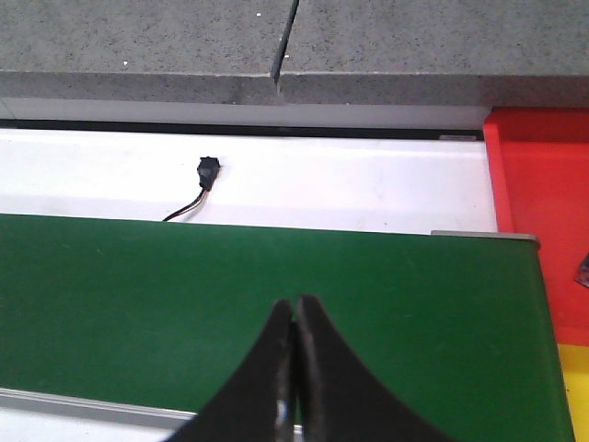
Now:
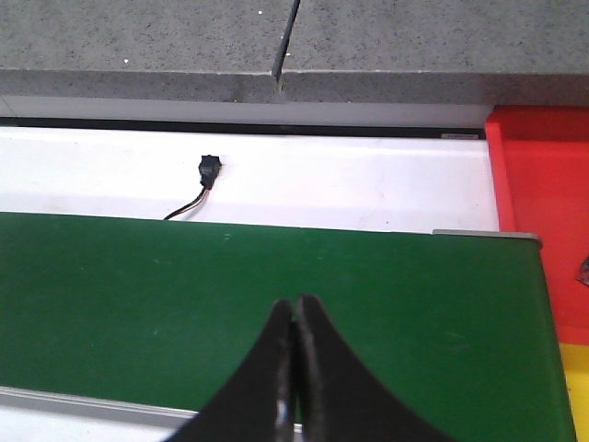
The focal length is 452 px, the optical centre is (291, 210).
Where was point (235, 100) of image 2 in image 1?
[233, 102]
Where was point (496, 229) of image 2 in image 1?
[494, 230]
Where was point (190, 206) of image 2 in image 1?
[189, 208]
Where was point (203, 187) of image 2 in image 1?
[202, 188]
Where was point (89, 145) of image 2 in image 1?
[88, 147]
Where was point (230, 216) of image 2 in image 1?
[229, 218]
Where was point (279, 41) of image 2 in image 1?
[277, 43]
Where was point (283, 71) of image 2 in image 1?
[282, 73]
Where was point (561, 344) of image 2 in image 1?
[560, 345]
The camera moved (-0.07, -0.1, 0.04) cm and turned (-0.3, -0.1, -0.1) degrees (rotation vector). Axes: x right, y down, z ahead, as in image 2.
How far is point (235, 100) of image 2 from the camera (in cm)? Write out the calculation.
In image 1: (233, 102)
Lens distortion: small
Corrected for the turn = (233, 102) rotated by (0.3, 0.1, 0.1) degrees = (234, 99)
Disparity in x = 234 − 235 = -1 px, too small to triangulate
Depth by eye ≈ 49.5 cm
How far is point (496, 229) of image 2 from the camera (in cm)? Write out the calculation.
In image 1: (494, 230)
Lens distortion: small
Corrected for the turn = (494, 230) rotated by (0.3, 0.1, 0.1) degrees = (495, 228)
Disparity in x = 495 − 496 = -1 px, too small to triangulate
Depth by eye ≈ 43.0 cm
